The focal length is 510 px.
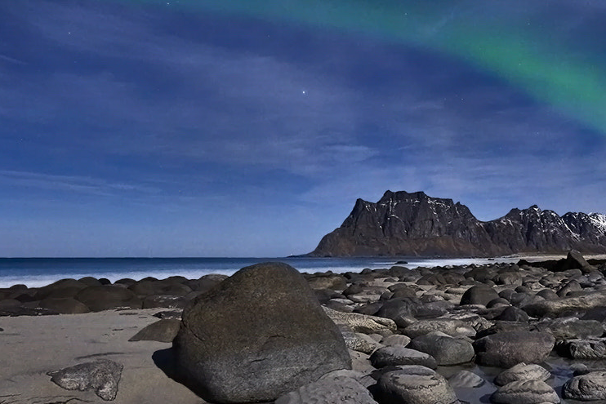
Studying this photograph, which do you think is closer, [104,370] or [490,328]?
[104,370]

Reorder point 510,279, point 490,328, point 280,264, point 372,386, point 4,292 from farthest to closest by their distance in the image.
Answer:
point 510,279, point 4,292, point 490,328, point 280,264, point 372,386

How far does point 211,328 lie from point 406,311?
614 cm

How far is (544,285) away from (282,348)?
15.2 meters

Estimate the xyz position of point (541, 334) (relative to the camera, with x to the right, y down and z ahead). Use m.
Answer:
(3.76, 2.11, 7.32)

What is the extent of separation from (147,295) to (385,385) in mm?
11523

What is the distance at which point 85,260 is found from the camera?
264 ft

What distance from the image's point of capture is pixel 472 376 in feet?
20.9

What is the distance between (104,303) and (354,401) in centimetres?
1019

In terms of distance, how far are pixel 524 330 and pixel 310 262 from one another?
207 ft

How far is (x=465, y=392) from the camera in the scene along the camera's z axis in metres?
5.95

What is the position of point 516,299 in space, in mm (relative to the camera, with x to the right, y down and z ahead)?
(6027, 2779, 13230)

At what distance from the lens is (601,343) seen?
23.0ft

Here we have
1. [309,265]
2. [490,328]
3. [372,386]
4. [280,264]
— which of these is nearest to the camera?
[372,386]

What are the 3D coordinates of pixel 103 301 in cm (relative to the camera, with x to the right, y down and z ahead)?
(-458, 249, 1383)

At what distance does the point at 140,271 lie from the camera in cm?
5111

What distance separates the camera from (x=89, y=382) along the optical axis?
5.88 metres

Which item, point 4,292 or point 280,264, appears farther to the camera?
point 4,292

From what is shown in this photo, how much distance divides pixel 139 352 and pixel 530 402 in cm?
484

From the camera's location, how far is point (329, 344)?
6186mm

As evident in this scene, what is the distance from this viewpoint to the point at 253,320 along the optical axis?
6118 mm

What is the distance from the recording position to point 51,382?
5801mm

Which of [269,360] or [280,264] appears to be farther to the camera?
[280,264]
